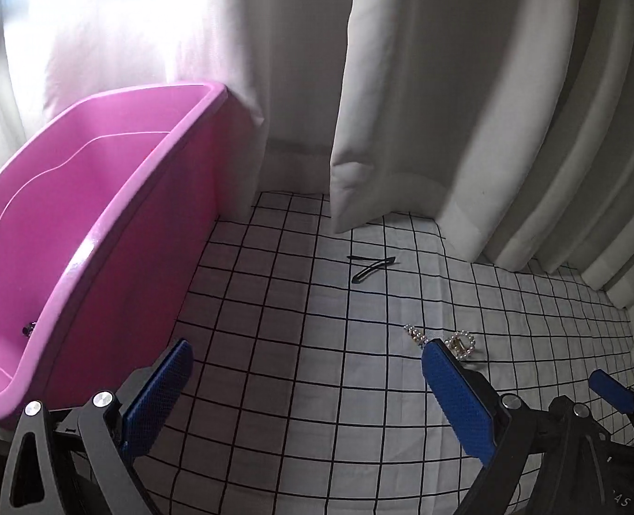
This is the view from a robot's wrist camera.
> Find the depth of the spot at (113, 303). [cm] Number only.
15.3
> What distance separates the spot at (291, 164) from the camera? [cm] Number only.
40.4
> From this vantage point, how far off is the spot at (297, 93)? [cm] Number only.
32.0
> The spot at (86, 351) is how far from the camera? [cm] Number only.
12.1
